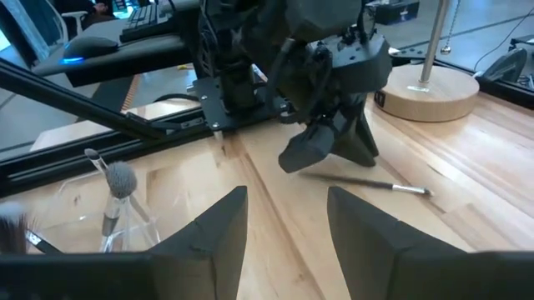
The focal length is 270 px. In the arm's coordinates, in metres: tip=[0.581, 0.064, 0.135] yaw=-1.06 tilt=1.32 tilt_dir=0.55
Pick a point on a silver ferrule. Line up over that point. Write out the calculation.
Silver ferrule: at (407, 188)
Spot straight below the gripper: below the picture
Error right in the picture ≈ 0.124 m
Error up in the picture ≈ 0.136 m
Picture right, in the arm's axes = (cos(yaw), sin(yaw)) = (cos(-1.06), sin(-1.06)) = (0.489, -0.872)
Picture up, in the arm's axes = (-sin(yaw), cos(yaw)) = (0.872, 0.489)
Move = error right · picture right + error up · picture up = 0.124 · (0.489, -0.872) + 0.136 · (0.872, 0.489) = (0.179, -0.042) m
New position = tip + move = (0.581, 0.064) + (0.179, -0.042) = (0.760, 0.022) m
Distance to move = √(0.179² + (-0.042)²) = 0.184 m
Lined up already (within 0.02 m)? 0.184 ≥ 0.02, so no
